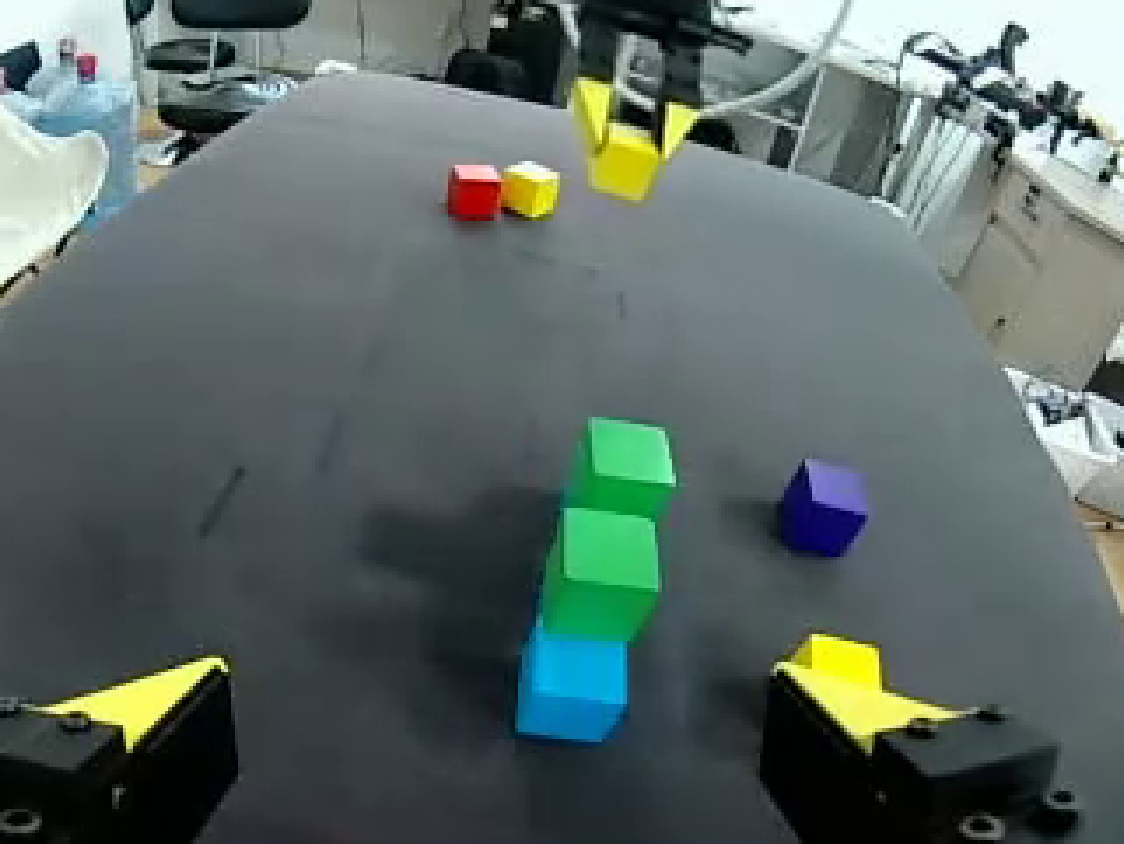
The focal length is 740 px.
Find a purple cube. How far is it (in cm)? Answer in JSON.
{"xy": [824, 509], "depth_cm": 30.6}
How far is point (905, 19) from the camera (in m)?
2.40
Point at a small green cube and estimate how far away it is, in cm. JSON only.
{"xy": [621, 474], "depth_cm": 25.4}
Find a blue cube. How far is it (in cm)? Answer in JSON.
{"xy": [576, 677], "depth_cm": 22.0}
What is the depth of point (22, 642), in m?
0.22
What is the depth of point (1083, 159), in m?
2.15
